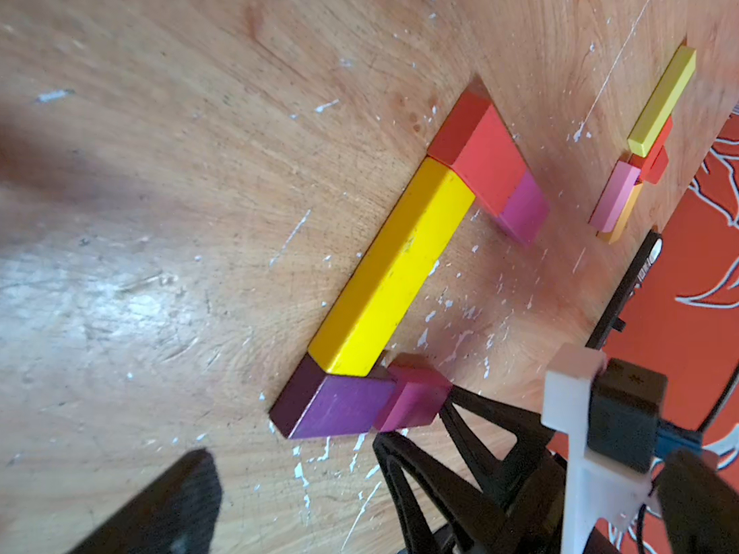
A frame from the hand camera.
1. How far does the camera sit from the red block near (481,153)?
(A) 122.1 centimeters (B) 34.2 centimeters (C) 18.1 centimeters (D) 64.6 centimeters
C
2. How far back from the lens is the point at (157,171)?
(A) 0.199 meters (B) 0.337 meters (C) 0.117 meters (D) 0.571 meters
C
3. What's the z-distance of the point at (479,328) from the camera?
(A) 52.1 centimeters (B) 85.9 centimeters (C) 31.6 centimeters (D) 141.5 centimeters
C
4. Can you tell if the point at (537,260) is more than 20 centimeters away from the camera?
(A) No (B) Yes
B
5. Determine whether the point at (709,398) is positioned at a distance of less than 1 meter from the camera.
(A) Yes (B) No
A
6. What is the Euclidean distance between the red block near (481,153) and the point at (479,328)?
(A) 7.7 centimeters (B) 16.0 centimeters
B
